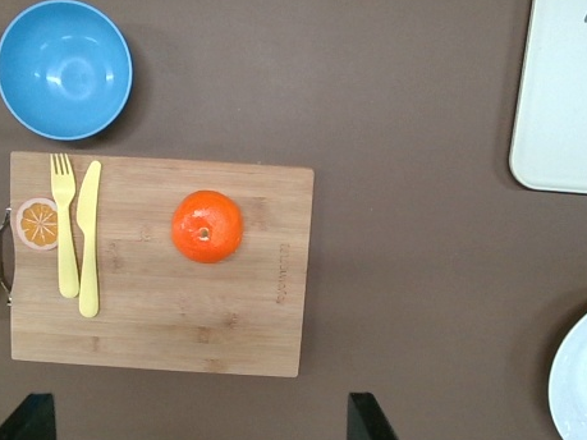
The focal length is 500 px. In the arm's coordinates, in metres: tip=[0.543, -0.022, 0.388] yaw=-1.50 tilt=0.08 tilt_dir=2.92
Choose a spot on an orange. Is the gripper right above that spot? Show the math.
Orange: pixel (209, 224)
Going straight down, the gripper lands at: (231, 227)
Gap right in the picture ≈ -0.021 m
Gap up in the picture ≈ 0.003 m
Picture right, in the arm's axes = (cos(yaw), sin(yaw)) = (cos(-1.50), sin(-1.50)) = (0.071, -0.997)
Picture up, in the arm's axes = (-sin(yaw), cos(yaw)) = (0.997, 0.071)
Move = gap right · picture right + gap up · picture up = -0.021 · (0.071, -0.997) + 0.003 · (0.997, 0.071) = (0.002, 0.021) m
Target = tip + move = (0.543, -0.022) + (0.002, 0.021) = (0.545, -0.001) m
Length of the move = √(0.002² + 0.021²) = 0.021 m
Lined up (within 0.02 m)? 0.021 ≥ 0.02, so no
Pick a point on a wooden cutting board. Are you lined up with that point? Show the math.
Wooden cutting board: pixel (174, 314)
Going straight down, the gripper lands at: (231, 227)
Gap right in the picture ≈ -0.067 m
Gap up in the picture ≈ -0.108 m
Picture right, in the arm's axes = (cos(yaw), sin(yaw)) = (cos(-1.50), sin(-1.50)) = (0.071, -0.997)
Picture up, in the arm's axes = (-sin(yaw), cos(yaw)) = (0.997, 0.071)
Move = gap right · picture right + gap up · picture up = -0.067 · (0.071, -0.997) + (-0.108) · (0.997, 0.071) = (-0.112, 0.059) m
Target = tip + move = (0.543, -0.022) + (-0.112, 0.059) = (0.431, 0.037) m
Length of the move = √((-0.112)² + 0.059²) = 0.127 m
Lined up (within 0.02 m)? 0.127 ≥ 0.02, so no
